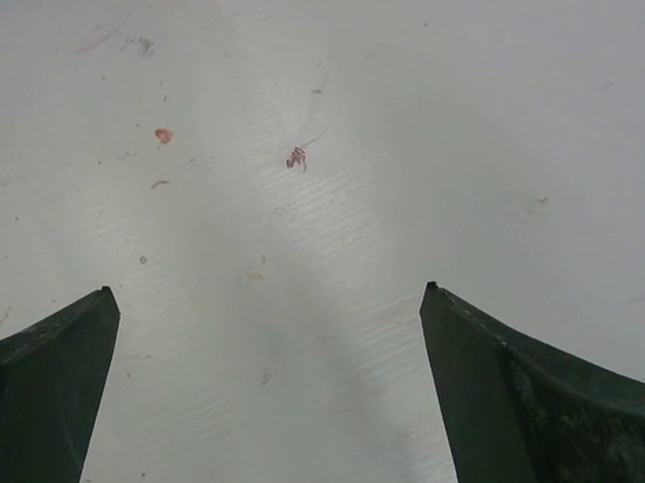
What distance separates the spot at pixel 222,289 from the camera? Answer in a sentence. From the lens, the spot at pixel 222,289 is about 32.8 centimeters away.
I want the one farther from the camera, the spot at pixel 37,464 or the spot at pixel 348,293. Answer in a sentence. Of the spot at pixel 37,464 and the spot at pixel 348,293, the more remote from the camera is the spot at pixel 348,293.
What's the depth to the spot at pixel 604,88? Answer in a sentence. The spot at pixel 604,88 sits 35.2 centimeters from the camera.
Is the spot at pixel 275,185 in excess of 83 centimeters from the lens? No.
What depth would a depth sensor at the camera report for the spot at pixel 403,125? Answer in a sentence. The estimated depth of the spot at pixel 403,125 from the camera is 35.1 centimeters.
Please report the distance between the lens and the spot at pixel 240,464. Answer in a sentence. The depth of the spot at pixel 240,464 is 30.2 centimeters.
